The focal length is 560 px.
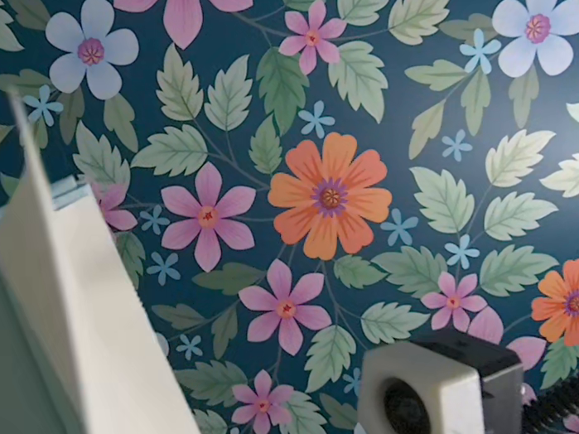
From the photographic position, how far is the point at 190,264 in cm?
56.8

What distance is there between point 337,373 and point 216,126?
283mm

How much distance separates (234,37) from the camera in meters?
0.521

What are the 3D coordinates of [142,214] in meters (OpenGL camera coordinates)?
(-0.151, 0.002, -0.544)

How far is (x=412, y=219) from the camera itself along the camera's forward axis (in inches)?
24.01

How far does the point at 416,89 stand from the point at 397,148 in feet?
0.186

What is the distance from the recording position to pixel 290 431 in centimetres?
64.1

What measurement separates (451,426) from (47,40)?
0.455 meters

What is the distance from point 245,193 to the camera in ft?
1.846

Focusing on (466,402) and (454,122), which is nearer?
(466,402)

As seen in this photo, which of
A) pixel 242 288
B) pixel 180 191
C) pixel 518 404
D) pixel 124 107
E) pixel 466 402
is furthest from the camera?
pixel 242 288

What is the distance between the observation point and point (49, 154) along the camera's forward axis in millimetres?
506

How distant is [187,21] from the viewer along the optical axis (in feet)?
1.660

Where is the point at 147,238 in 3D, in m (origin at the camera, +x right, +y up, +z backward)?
(-0.147, -0.020, -0.551)

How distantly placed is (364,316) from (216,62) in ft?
0.965

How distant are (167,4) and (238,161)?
158 mm

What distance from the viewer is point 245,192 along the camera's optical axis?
562 mm

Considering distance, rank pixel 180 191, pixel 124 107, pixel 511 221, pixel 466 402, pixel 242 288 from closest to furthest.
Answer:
pixel 466 402, pixel 124 107, pixel 180 191, pixel 242 288, pixel 511 221

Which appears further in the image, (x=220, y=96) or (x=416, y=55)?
(x=416, y=55)

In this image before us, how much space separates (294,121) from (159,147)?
135 mm

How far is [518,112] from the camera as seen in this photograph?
1.989 feet

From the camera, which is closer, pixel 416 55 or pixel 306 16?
pixel 306 16

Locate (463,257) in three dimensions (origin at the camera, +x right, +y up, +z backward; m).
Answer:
(0.170, -0.035, -0.633)
